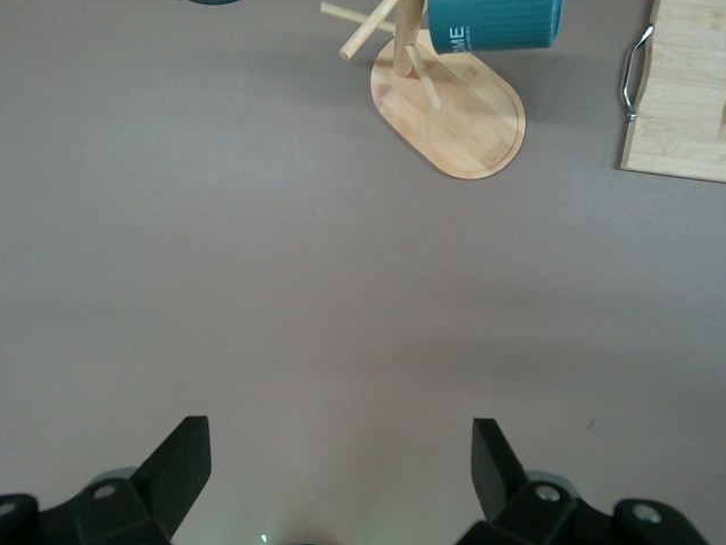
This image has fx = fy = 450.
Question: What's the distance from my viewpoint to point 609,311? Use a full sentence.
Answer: In camera coordinates, point 609,311 has a depth of 0.61 metres.

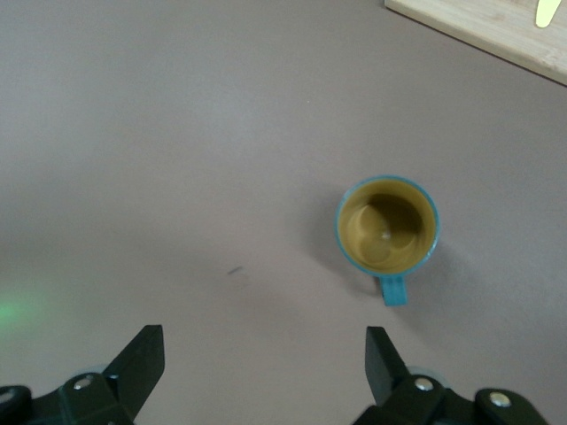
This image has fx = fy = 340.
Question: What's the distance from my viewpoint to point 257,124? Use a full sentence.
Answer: In camera coordinates, point 257,124 has a depth of 0.42 metres.

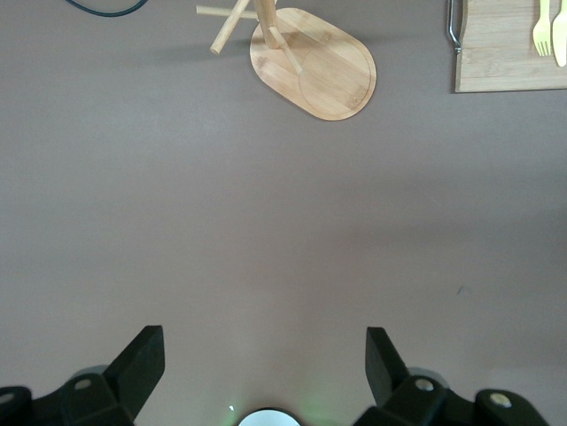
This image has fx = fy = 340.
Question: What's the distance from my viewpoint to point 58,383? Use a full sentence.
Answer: In camera coordinates, point 58,383 has a depth of 0.71 metres.

